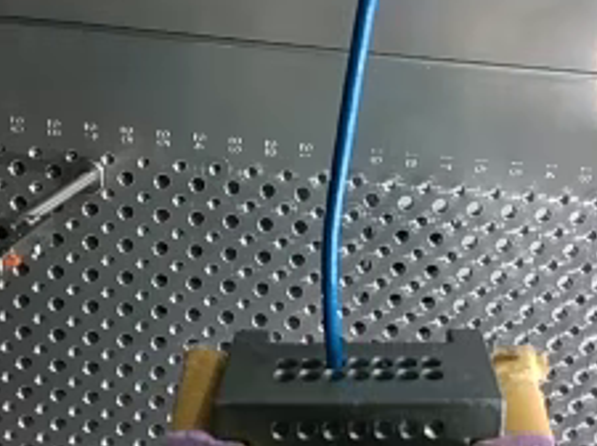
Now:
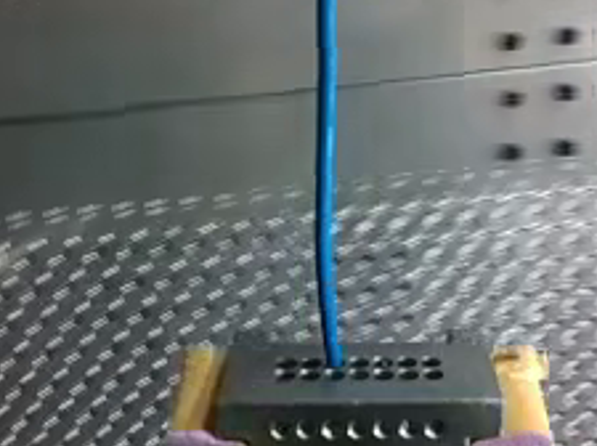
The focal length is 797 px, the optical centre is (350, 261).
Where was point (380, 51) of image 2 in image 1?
[530, 35]
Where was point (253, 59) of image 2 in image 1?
[401, 18]
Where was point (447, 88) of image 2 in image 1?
[586, 86]
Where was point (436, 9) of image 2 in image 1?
[596, 4]
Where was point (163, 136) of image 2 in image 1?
[292, 78]
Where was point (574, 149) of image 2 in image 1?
out of view
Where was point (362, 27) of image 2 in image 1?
[518, 7]
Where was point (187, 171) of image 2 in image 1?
[308, 118]
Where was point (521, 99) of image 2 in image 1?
out of view
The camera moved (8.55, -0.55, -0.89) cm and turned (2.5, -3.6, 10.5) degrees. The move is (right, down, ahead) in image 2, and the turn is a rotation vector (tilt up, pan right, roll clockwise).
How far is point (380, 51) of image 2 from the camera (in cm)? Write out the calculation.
Match in image 1: (530, 35)
Lens distortion: small
With the camera's turn undone = (530, 35) rotated by (-2.5, 3.6, -10.5) degrees = (539, 35)
Parallax in x = 539 - 380 = 159 px
Pixels from centre = 539 - 350 = 189 px
Depth = (focal length × move right - pixels from centre × move ahead) / parallax = (797 × 8.55 - 189 × (-0.89)) / 159 = (6814.35 - (-168.21)) / 159 = 6982.56 / 159 = 43.9 cm
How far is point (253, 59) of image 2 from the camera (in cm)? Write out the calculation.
Match in image 1: (401, 18)
Lens distortion: small
With the camera's turn undone = (401, 18) rotated by (-2.5, 3.6, -10.5) degrees = (409, 45)
Parallax in x = 409 - 253 = 156 px
Pixels from centre = 409 - 350 = 59 px
Depth = (focal length × move right - pixels from centre × move ahead) / parallax = (797 × 8.55 - 59 × (-0.89)) / 156 = (6814.35 - (-52.51)) / 156 = 6866.86 / 156 = 44.0 cm
